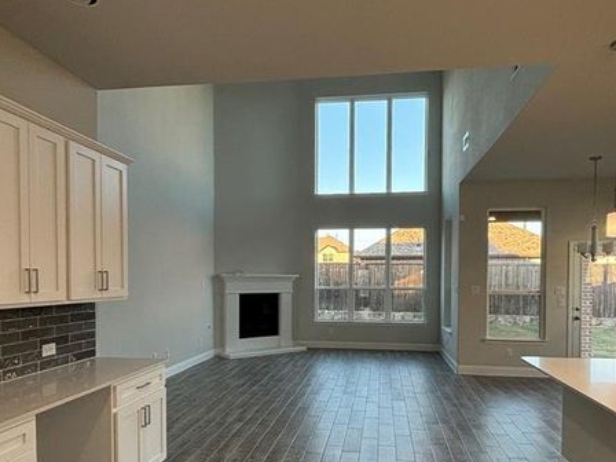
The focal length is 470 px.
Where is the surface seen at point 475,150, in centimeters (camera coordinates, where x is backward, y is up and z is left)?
(-607, 99, -213)

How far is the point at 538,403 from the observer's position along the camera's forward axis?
5.12m

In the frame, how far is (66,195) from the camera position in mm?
2965

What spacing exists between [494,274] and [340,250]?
11.2 ft

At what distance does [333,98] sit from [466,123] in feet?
12.4

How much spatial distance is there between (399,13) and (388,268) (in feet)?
23.4

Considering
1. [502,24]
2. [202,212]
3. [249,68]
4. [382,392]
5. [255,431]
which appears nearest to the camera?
[502,24]

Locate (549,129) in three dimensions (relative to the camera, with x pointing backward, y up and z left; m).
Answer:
(-4.52, 0.93, -2.28)

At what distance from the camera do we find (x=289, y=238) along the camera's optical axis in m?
9.62

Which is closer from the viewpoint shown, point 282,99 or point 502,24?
point 502,24

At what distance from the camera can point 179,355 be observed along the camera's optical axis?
7.01 m

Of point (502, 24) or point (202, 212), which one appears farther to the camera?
point (202, 212)

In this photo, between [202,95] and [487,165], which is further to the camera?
[202,95]

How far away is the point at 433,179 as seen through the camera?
9.48 m

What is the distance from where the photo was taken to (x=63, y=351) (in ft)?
10.6

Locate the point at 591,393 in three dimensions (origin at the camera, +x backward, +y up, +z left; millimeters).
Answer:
(-2399, -883, -1536)

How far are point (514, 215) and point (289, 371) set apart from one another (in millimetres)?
4142

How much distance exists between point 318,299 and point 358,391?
3.80 meters

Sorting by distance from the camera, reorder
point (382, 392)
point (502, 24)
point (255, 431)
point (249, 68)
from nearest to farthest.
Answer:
point (502, 24), point (249, 68), point (255, 431), point (382, 392)

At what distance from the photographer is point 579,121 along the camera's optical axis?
4.27m

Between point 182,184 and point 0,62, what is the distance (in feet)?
15.6

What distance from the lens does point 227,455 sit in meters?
3.67

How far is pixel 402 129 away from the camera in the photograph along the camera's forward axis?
978 cm
